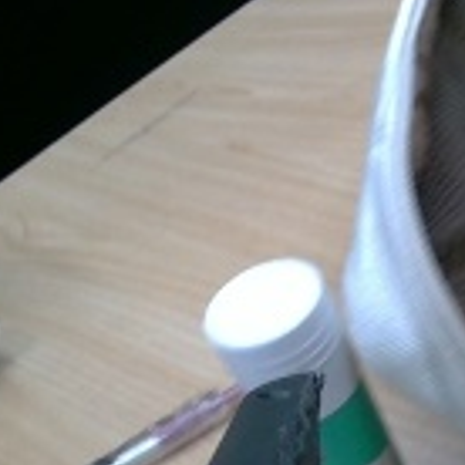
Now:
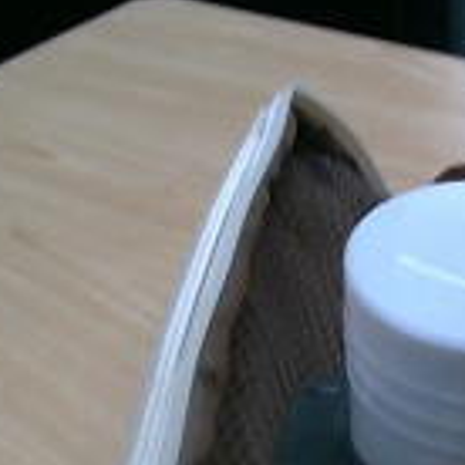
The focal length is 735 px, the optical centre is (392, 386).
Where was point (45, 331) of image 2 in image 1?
[267, 204]
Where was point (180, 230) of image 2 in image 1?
[361, 120]
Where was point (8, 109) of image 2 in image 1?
[208, 68]
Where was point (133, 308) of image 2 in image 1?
[332, 177]
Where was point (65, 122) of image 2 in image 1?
[255, 67]
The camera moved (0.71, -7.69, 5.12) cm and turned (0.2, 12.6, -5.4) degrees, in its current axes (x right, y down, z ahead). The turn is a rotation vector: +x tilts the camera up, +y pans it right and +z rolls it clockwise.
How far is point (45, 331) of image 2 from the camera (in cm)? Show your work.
In image 1: (267, 204)
Lens distortion: small
Without the rotation = (267, 204) rotated by (-0.2, -12.6, 5.4) degrees = (111, 176)
Parallax in y = 176 - 331 = -155 px
Pixels from centre = 176 - 386 = -210 px
Depth = (focal length * move down - pixels from centre * move ahead) / parallax = (735 * (-7.69) - (-210) * 5.12) / (-155) = (-5652.15 - (-1075.2)) / (-155) = -4576.95 / (-155) = 29.5 cm
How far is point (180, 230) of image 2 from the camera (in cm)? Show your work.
In image 1: (361, 120)
Lens distortion: small
Without the rotation = (361, 120) rotated by (-0.2, -12.6, 5.4) degrees = (222, 105)
Parallax in y = 105 - 230 = -125 px
Pixels from centre = 105 - 386 = -281 px
Depth = (focal length * move down - pixels from centre * move ahead) / parallax = (735 * (-7.69) - (-281) * 5.12) / (-125) = (-5652.15 - (-1438.72)) / (-125) = -4213.43 / (-125) = 33.7 cm
